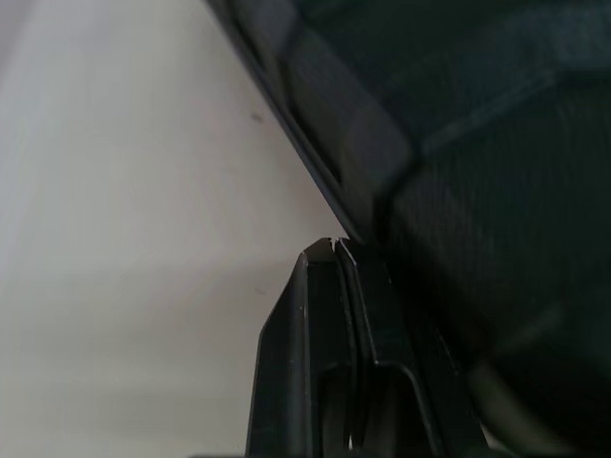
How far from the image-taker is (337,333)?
6.1cm

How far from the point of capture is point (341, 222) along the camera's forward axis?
0.309 feet

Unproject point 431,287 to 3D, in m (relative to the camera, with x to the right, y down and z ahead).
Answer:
(0.022, 0.010, 0.071)

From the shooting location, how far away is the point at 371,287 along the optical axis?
0.224 ft

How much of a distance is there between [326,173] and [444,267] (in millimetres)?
35

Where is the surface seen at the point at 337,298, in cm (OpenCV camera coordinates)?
(0.5, 1.2, 6.7)

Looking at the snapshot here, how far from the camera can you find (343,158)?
0.080 metres

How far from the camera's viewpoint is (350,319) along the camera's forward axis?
0.064 m

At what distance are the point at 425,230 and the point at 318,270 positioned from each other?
20 millimetres

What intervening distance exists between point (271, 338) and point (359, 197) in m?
0.033

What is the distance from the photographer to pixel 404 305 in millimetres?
68

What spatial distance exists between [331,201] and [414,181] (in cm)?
3.1

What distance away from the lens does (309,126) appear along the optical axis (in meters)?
0.089

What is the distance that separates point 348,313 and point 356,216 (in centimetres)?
2.5

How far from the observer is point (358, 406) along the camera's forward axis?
63 millimetres

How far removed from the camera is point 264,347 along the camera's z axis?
0.205 feet

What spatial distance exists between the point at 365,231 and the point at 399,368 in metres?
0.032

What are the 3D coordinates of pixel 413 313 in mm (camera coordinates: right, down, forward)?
(18, 14, 67)
